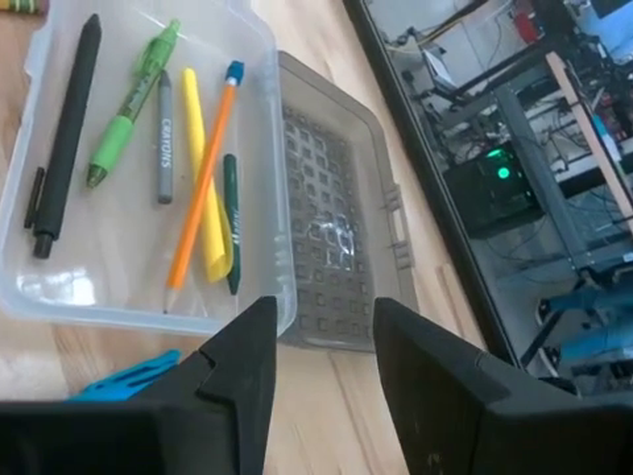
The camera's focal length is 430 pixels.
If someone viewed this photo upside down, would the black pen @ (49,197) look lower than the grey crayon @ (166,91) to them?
no
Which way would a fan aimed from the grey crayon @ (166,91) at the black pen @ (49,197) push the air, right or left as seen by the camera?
left
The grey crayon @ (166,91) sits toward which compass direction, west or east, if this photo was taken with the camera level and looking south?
east
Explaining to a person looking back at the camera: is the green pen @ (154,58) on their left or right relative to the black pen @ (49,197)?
left
